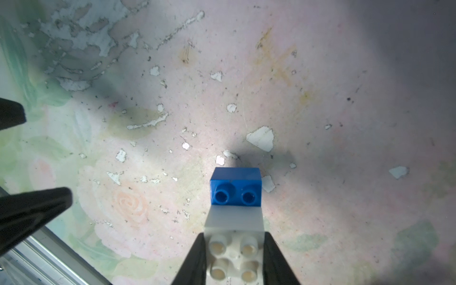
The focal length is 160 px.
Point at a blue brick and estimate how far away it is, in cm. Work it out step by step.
Position in the image: (235, 182)
Opposite edges: (210, 185), (261, 187)
Size in the image = √((261 - 210)² + (187 - 185)²) = 51 px
Real size ≈ 3.1 cm
Distance = focal length · real size / size in the image = 160 · 3.1 / 51 = 9.7 cm
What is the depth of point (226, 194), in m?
0.10
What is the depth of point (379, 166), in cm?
11.8
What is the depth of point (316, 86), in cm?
11.1
